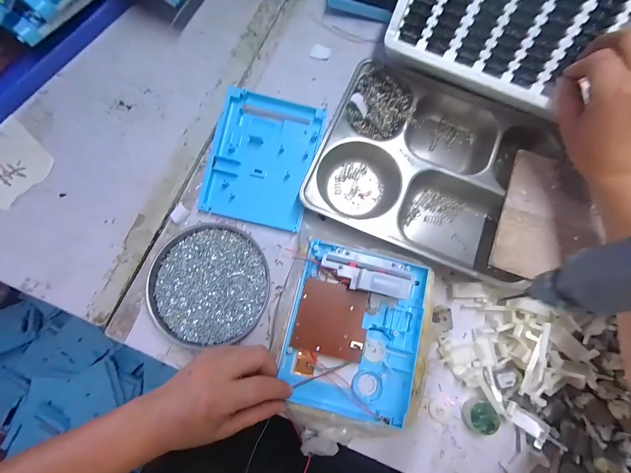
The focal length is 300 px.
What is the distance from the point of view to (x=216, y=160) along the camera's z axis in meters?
0.371

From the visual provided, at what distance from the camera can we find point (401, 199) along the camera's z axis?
349 millimetres

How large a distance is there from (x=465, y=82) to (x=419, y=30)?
0.249 ft

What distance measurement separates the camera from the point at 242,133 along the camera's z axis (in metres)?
0.378

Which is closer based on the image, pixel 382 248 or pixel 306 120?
pixel 382 248

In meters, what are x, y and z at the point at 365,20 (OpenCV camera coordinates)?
(0.072, -0.314, 0.430)

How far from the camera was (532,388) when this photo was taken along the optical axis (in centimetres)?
30.5

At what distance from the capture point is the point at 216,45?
16.17 inches

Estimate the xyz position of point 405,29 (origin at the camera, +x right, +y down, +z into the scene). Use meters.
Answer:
(0.101, -0.231, 0.330)

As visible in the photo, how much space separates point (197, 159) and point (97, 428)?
0.301 metres

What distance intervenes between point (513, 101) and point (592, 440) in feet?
1.206

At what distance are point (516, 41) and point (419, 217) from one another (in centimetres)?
20.7

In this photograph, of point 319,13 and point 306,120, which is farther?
point 319,13

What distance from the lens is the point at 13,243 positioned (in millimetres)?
357

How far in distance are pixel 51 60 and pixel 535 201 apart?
64.3 cm

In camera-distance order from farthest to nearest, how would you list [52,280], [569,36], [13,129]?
[13,129] → [52,280] → [569,36]

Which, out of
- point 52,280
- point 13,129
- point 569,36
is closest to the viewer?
point 569,36

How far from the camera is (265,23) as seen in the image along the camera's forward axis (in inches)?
16.87

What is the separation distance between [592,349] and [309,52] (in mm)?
497

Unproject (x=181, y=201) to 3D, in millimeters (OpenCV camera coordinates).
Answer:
(-169, -44, 375)

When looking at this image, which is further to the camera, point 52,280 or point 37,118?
point 37,118

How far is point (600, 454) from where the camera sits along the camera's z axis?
299 millimetres

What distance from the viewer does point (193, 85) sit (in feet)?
1.320
